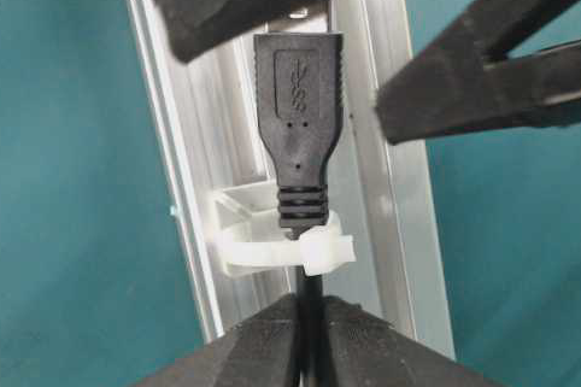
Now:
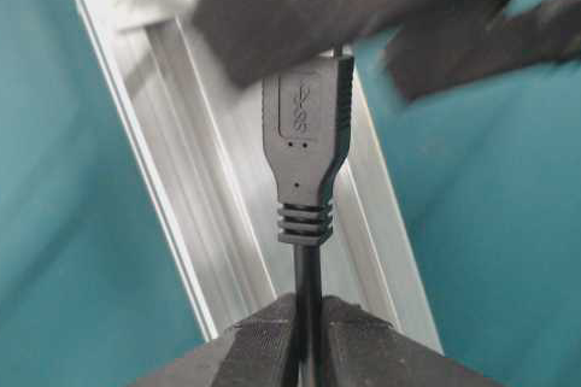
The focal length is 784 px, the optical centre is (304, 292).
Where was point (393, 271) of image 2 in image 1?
[386, 62]
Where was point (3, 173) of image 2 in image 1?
out of view
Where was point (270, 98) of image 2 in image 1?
moved
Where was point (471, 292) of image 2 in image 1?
[465, 134]
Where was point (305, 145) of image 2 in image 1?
moved
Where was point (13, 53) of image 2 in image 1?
out of view
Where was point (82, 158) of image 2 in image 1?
out of view
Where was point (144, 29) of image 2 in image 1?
out of view
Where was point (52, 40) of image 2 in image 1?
out of view
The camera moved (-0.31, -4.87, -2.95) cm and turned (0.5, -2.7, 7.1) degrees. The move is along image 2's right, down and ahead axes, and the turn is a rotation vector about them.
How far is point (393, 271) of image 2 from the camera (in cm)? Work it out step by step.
Match in image 1: (386, 62)
Lens distortion: small
Corrected for the turn = (386, 62) rotated by (-0.5, 2.7, -7.1) degrees = (394, 58)
Shift in y = 58 - 271 = -213 px
Pixels from centre = 58 - 292 = -234 px
Depth = (focal length * move down - pixels from centre * move ahead) / shift = (784 * (-4.87) - (-234) * (-2.95)) / (-213) = (-3818.08 - 690.3) / (-213) = -4508.38 / (-213) = 21.2 cm
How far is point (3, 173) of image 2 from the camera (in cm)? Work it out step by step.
Match in image 1: out of view, so can't triangulate
Estimated depth ~ 20.6 cm
